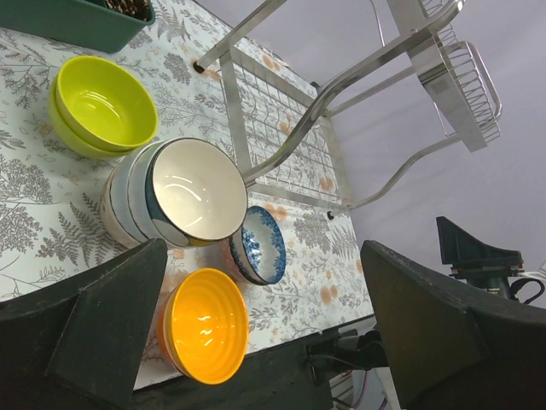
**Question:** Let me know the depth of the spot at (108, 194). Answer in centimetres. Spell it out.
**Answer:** Thirty-four centimetres.

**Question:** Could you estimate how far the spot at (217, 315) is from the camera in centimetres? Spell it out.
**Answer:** Forty-three centimetres.

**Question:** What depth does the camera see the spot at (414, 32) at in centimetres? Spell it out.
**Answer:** Thirty-six centimetres.

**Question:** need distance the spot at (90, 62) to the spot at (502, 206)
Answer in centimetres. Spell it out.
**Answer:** Eighty-four centimetres.

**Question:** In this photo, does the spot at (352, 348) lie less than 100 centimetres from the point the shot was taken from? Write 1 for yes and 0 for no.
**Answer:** 1

